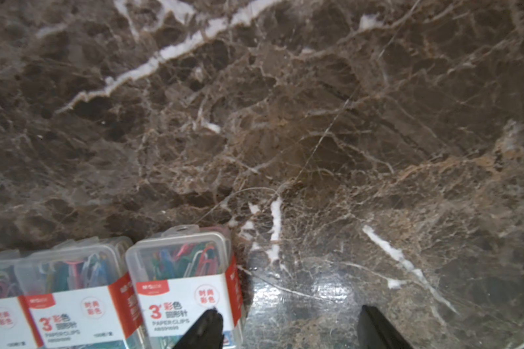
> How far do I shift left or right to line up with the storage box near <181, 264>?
left by 5.9 cm
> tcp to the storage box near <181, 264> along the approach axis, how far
approx. 2.6 cm
